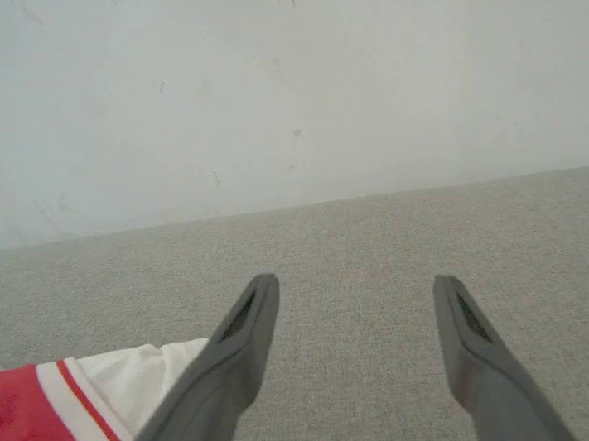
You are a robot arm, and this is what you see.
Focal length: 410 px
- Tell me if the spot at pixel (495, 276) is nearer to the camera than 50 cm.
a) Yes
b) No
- a) Yes
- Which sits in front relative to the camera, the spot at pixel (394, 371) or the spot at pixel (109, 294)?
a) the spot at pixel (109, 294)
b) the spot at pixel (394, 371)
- b) the spot at pixel (394, 371)
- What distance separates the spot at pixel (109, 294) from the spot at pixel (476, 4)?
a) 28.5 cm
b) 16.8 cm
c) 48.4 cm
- c) 48.4 cm
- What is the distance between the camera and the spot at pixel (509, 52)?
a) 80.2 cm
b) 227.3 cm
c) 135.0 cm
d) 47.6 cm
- d) 47.6 cm
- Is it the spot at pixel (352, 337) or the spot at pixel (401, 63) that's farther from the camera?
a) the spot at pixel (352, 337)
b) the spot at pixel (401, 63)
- b) the spot at pixel (401, 63)
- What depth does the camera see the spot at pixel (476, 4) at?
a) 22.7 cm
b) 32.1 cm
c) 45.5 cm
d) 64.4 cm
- c) 45.5 cm
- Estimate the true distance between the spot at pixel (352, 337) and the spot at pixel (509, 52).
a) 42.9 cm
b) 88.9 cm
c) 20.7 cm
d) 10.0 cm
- a) 42.9 cm
